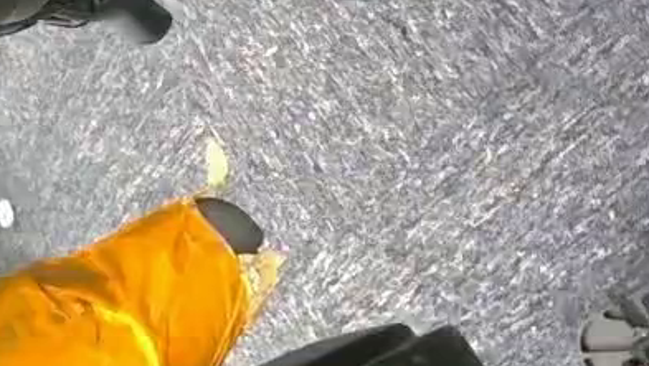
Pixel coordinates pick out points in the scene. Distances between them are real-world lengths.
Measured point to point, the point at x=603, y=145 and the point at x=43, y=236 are 0.787 m apart.
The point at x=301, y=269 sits 0.779 m from the camera.
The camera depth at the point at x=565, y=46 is 0.621 m.
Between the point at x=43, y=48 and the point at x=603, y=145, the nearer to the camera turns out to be the point at x=603, y=145.
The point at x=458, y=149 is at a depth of 0.676 m.
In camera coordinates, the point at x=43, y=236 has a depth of 1.042 m.
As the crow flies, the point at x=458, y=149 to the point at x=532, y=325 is 0.169 m.
